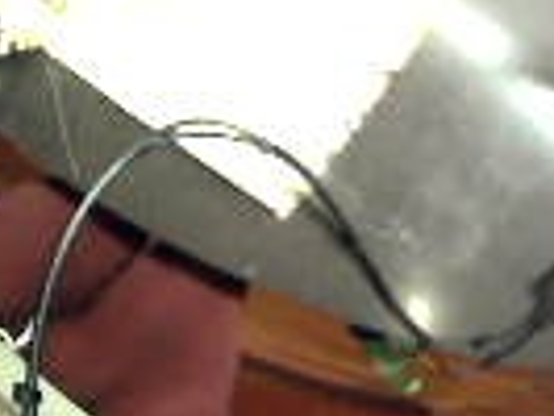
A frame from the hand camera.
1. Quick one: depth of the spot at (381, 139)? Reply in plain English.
The camera's distance to the spot at (381, 139) comes out to 9.9 in.
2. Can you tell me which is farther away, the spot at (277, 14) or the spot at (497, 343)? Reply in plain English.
Between the spot at (277, 14) and the spot at (497, 343), the object deeper in the scene is the spot at (497, 343).
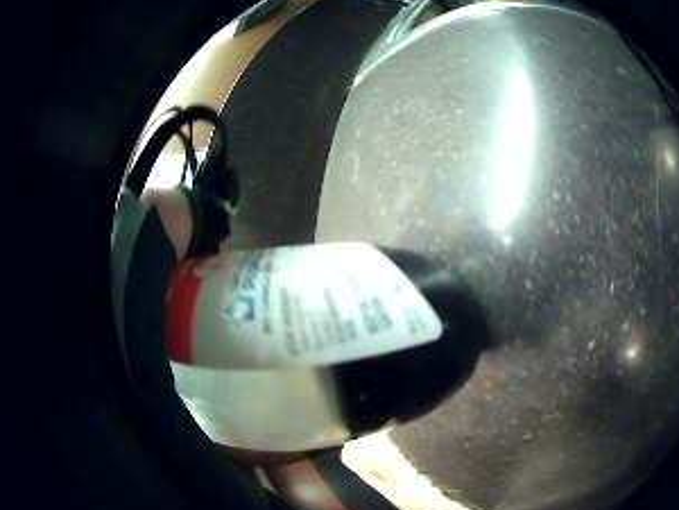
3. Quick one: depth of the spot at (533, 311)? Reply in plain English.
The camera's distance to the spot at (533, 311) comes out to 1.7 in.
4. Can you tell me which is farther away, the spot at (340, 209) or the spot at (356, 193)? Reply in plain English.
Between the spot at (340, 209) and the spot at (356, 193), the object deeper in the scene is the spot at (340, 209).
